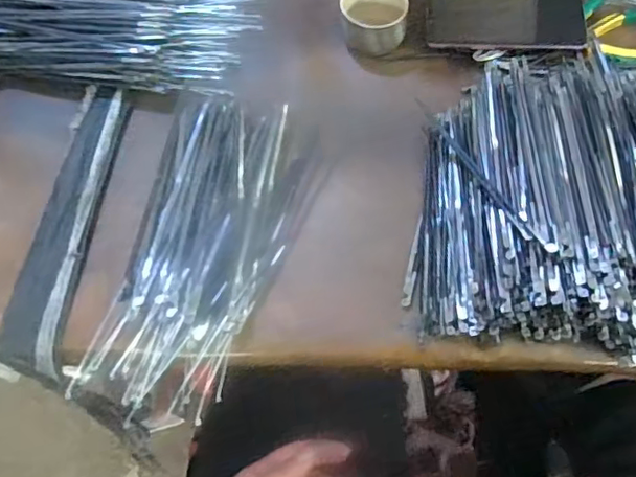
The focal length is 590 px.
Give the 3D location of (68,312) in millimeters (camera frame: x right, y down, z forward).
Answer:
(-181, 50, 489)

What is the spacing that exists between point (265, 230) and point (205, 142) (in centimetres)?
9.4

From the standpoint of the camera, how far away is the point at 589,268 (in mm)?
380

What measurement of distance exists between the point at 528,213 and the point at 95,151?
36.2 cm

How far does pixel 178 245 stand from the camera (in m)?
0.472

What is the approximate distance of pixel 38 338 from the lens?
481 mm

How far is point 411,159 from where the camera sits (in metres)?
0.494

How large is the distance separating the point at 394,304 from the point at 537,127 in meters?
0.181

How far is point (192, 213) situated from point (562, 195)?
0.282 meters

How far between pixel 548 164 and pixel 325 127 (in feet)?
0.639

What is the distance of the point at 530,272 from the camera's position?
0.396 metres

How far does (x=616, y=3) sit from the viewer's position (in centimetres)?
55.1

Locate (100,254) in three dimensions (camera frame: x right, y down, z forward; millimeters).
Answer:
(-165, 8, 503)

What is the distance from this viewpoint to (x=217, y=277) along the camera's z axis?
0.465 metres

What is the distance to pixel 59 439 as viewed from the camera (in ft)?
3.454

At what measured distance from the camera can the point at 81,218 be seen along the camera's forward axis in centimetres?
50.8

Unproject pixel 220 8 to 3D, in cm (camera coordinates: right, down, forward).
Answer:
(-9.0, -22.3, 56.6)

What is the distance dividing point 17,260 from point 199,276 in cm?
14.9
